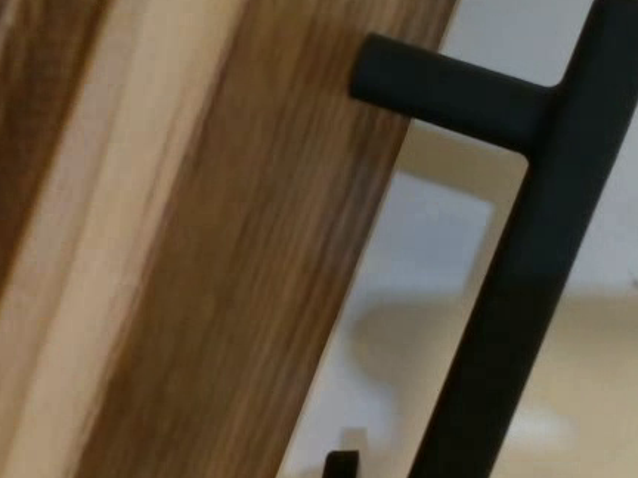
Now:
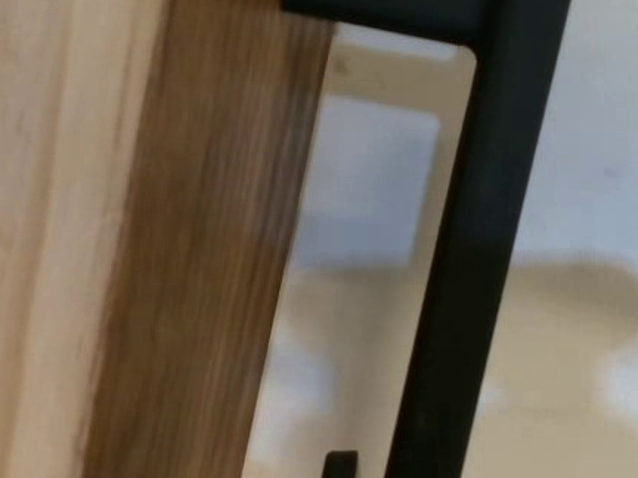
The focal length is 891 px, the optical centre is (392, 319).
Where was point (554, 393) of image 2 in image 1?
out of view
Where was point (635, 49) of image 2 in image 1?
out of view
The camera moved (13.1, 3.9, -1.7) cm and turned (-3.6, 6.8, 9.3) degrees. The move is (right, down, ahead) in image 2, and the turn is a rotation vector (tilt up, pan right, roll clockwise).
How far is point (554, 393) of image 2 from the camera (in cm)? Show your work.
In image 1: out of view, so can't triangulate
Estimated depth ≈ 24.2 cm
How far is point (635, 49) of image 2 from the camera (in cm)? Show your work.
In image 1: out of view, so can't triangulate
Estimated depth ≈ 23.6 cm
